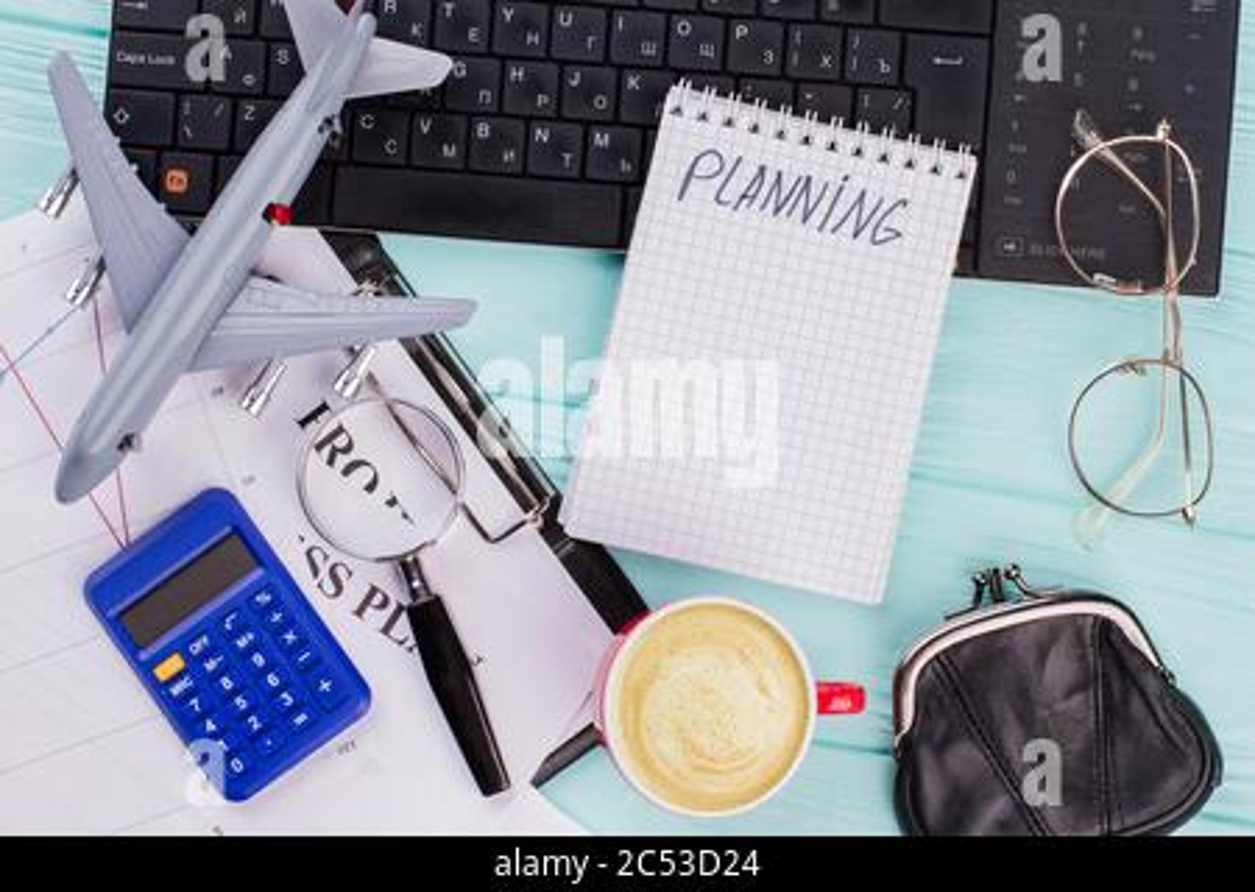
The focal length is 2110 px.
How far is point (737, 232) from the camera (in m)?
0.692
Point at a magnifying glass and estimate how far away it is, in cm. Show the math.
Position in the image: (397, 525)
Opposite edges: (352, 402), (495, 793)
Span in the image = √((495 − 352)² + (793 − 402)²) = 416 px
Actual span ≈ 13.7 cm
Depth = focal length × actual span ÷ span in the image = 2110 × 13.7 ÷ 416 = 69.5 cm
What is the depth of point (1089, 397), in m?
0.706
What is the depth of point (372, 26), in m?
0.668
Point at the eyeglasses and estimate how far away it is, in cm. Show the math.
Position in the image: (1133, 263)
Opposite edges: (1128, 140), (1144, 514)
Span in the image = √((1144 − 1128)² + (514 − 140)²) = 374 px
Actual span ≈ 12.5 cm
Depth = focal length × actual span ÷ span in the image = 2110 × 12.5 ÷ 374 = 70.5 cm
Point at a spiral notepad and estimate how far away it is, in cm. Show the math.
Position in the image: (771, 344)
Opposite edges: (720, 567), (821, 126)
Span in the image = √((821 − 720)² + (567 − 126)²) = 452 px
Actual span ≈ 14.8 cm
Depth = focal length × actual span ÷ span in the image = 2110 × 14.8 ÷ 452 = 69.1 cm
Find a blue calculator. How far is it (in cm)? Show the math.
Position in the image: (227, 645)
Opposite edges: (151, 531), (305, 756)
Span in the image = √((305 − 151)² + (756 − 531)²) = 273 px
Actual span ≈ 8.8 cm
Depth = focal length × actual span ÷ span in the image = 2110 × 8.8 ÷ 273 = 68.0 cm
